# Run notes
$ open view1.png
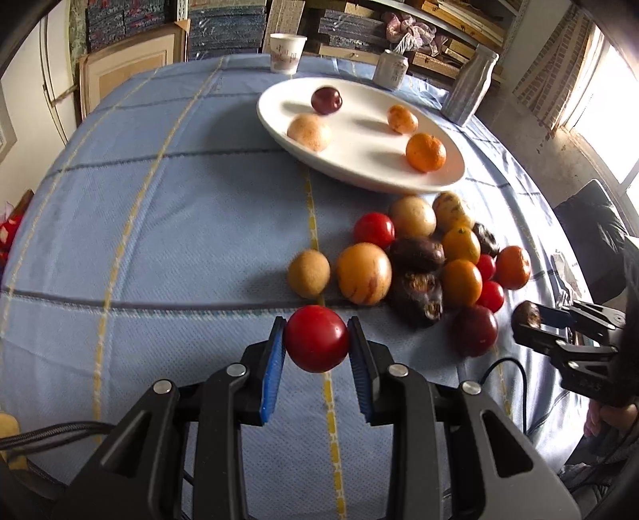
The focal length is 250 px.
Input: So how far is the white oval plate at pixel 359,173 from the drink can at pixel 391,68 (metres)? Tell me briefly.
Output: roughly 0.411 metres
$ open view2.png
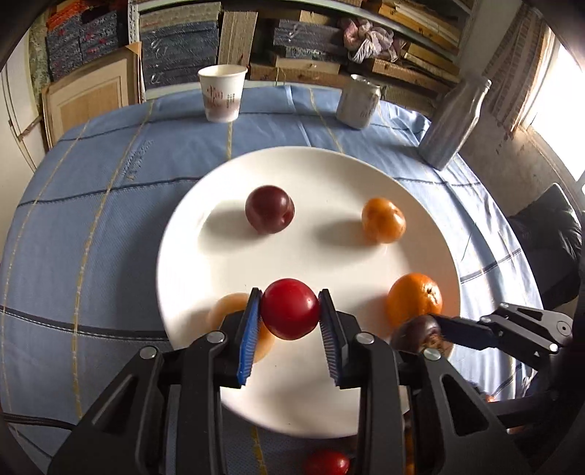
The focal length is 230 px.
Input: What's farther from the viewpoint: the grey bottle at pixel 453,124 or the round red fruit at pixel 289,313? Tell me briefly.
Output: Probably the grey bottle.
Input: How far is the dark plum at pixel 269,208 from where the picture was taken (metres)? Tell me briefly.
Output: The depth is 0.169 metres.
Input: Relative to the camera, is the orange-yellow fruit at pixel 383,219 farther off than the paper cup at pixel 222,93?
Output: No
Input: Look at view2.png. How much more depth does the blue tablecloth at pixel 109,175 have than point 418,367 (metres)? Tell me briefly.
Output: 0.151 metres behind.
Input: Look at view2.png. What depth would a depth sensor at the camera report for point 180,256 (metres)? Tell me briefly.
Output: The camera is 0.149 metres from point 180,256.
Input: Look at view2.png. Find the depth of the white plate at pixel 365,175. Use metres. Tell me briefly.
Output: It's roughly 0.231 metres from the lens.
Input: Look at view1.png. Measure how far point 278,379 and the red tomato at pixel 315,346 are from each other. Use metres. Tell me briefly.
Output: Looks like 0.022 metres.
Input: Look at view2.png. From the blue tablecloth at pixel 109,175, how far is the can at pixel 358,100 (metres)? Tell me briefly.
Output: That's roughly 0.386 metres.
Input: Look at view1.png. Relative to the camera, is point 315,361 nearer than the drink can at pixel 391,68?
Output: Yes
